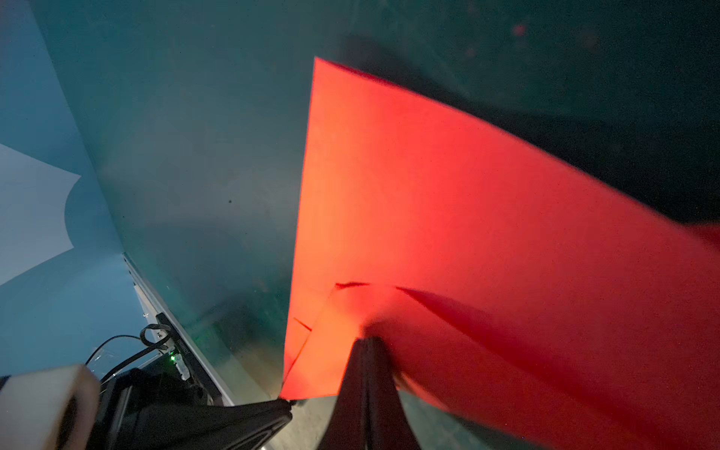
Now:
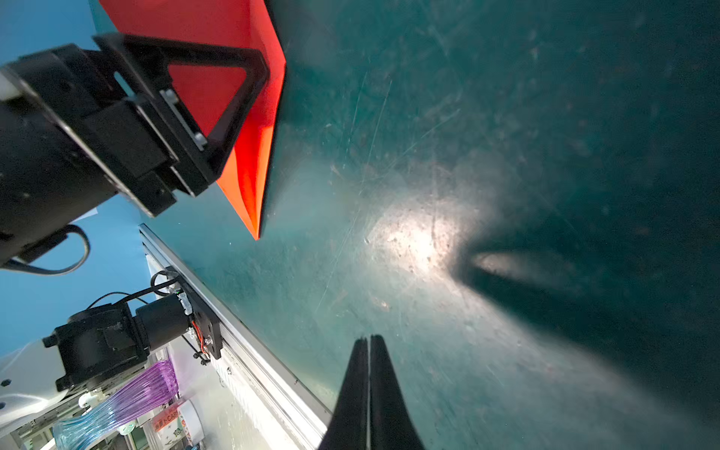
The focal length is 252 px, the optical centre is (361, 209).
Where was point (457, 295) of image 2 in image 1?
out of view
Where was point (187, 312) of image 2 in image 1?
[184, 377]
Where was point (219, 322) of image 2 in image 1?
[220, 397]
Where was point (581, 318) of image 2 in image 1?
out of view
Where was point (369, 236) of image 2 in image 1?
out of view
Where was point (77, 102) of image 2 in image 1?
moved
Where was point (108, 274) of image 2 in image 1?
[90, 309]
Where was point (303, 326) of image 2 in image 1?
out of view
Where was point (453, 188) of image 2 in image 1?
out of view
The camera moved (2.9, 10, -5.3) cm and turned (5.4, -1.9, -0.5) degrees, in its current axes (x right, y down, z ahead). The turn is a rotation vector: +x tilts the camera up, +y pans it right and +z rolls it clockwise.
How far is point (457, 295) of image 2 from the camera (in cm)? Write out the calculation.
In image 1: out of view, so can't triangulate
Estimated depth ≈ 11.3 cm
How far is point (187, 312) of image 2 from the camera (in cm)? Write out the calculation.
In image 1: (184, 377)
Lens distortion: small, but non-square pixels can throw off triangulation
Estimated depth ≈ 40.6 cm
